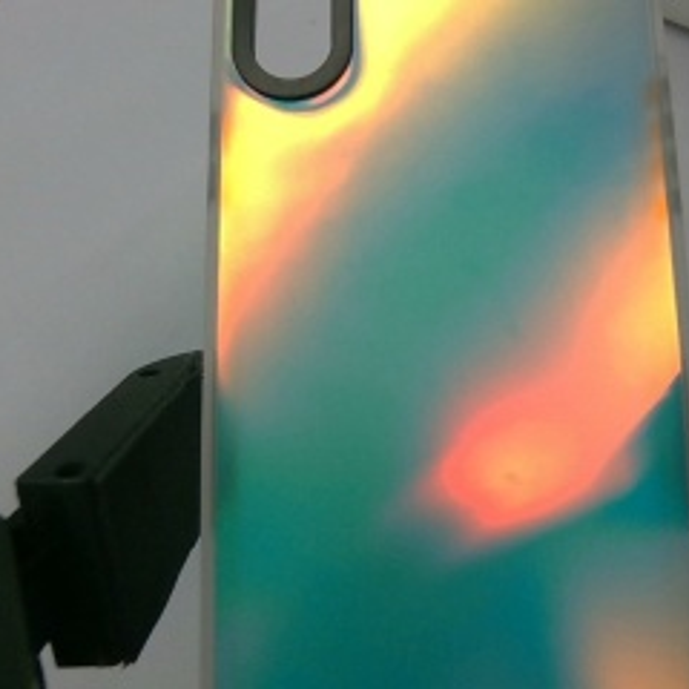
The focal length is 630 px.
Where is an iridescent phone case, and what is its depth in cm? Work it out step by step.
Pixel: (452, 544)
Opposite edges: (216, 344), (684, 344)
Apparent span = 684 - 216 = 468 px
Actual span ~ 6.1 cm
Depth = focal length * actual span / apparent span = 630 * 6.1 / 468 = 8.2 cm
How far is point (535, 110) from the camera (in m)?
0.086
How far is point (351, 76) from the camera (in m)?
0.086
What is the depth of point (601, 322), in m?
0.081
